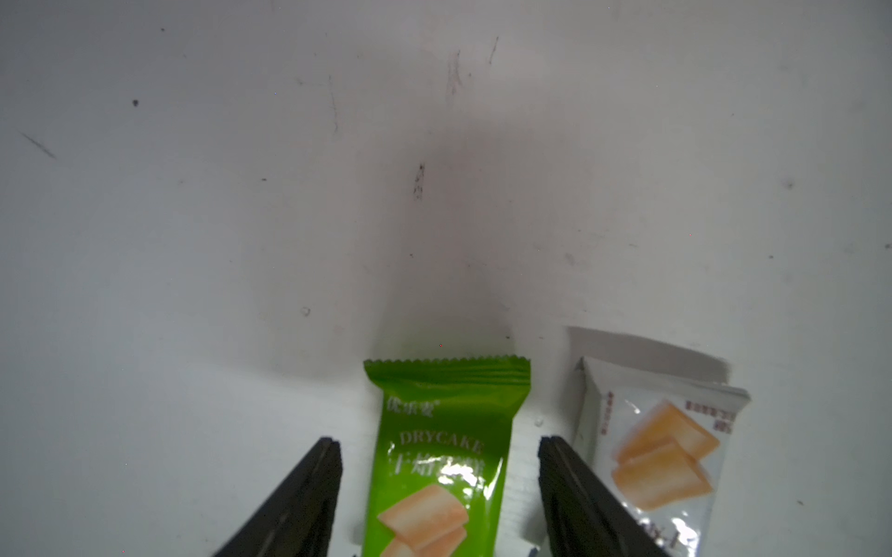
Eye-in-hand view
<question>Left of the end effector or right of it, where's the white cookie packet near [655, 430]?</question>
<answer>Right.</answer>
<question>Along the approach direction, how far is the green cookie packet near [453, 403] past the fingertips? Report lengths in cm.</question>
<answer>1.1 centimeters.</answer>
